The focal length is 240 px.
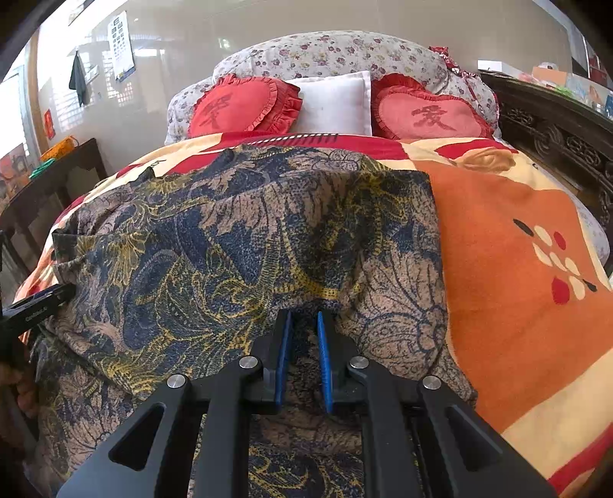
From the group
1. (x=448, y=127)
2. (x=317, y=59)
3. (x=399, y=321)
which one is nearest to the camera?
(x=399, y=321)

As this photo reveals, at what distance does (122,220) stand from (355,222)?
23.8 centimetres

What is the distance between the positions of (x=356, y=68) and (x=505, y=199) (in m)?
0.686

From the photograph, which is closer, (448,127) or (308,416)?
(308,416)

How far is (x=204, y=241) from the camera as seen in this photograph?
14.4cm

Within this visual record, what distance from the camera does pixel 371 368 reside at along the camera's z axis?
7.3 cm

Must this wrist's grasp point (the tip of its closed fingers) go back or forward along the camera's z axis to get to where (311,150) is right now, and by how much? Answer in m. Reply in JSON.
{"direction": "forward", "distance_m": 0.081}

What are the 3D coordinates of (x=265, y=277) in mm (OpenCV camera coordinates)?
(-22, 11, 123)

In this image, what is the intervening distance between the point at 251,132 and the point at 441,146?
34.7cm

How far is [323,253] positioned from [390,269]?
0.037 metres

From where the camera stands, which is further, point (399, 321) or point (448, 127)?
point (448, 127)

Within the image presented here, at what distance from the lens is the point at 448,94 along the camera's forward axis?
0.527 meters

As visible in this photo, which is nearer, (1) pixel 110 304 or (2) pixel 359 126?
(1) pixel 110 304

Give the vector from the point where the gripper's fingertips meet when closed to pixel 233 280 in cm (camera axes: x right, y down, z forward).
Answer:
(-4.5, -2.3, 0.3)

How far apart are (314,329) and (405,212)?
9.0 cm

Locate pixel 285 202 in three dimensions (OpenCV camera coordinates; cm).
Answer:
(-1.3, -3.1, 12.8)

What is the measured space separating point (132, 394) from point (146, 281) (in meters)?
0.084

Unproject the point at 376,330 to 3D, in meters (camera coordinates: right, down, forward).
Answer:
(0.033, 0.035, 0.107)

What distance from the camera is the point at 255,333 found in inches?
4.54

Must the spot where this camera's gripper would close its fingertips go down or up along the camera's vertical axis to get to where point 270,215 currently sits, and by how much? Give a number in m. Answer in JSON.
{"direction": "up", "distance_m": 0.060}

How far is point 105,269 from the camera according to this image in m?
0.166

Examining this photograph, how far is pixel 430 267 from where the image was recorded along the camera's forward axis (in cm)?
11.8

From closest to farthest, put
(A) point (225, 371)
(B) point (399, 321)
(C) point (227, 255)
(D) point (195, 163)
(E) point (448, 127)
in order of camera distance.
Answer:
(A) point (225, 371) → (B) point (399, 321) → (C) point (227, 255) → (D) point (195, 163) → (E) point (448, 127)

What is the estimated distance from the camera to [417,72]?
553 millimetres

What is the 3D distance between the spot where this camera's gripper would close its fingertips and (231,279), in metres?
0.052

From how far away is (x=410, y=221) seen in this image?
0.442 ft

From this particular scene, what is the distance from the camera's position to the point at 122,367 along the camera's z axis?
108 mm
